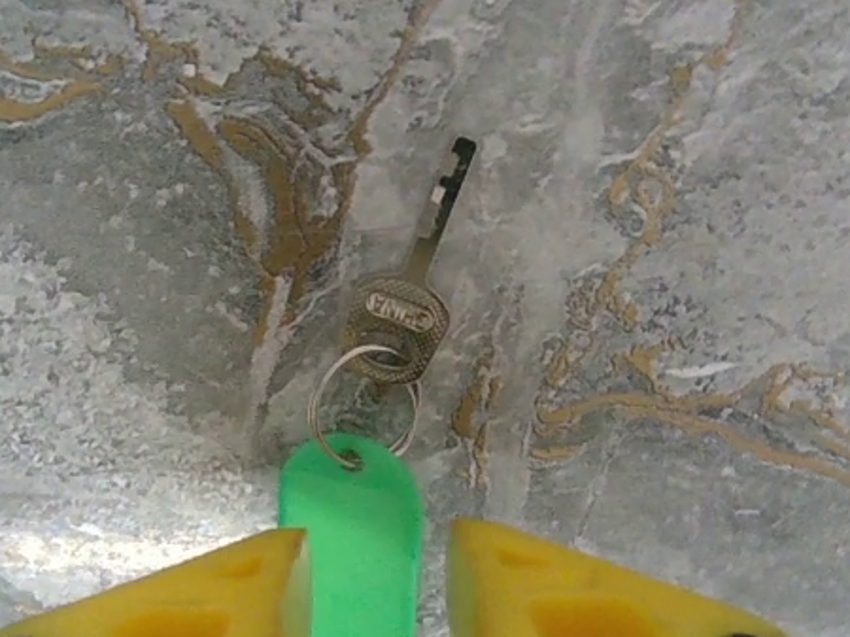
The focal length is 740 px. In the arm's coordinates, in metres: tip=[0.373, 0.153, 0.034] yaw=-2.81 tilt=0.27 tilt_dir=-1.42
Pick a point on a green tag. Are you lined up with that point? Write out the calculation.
Green tag: pixel (356, 581)
Going straight down, the gripper lands at: (377, 527)
Error right in the picture ~ -0.003 m
Error up in the picture ~ -0.009 m
Picture right, in the arm's axes = (cos(yaw), sin(yaw)) = (cos(-2.81), sin(-2.81)) = (-0.946, -0.326)
Picture up, in the arm's axes = (-sin(yaw), cos(yaw)) = (0.326, -0.946)
Move = error right * picture right + error up * picture up = -0.003 * (-0.946, -0.326) + (-0.009) * (0.326, -0.946) = (0.000, 0.009) m
New position = tip + move = (0.373, 0.153) + (0.000, 0.009) = (0.373, 0.162) m
Distance to move = sqrt(0.000**2 + 0.009**2) = 0.009 m
Lined up (within 0.02 m)? 0.009 < 0.02, so yes
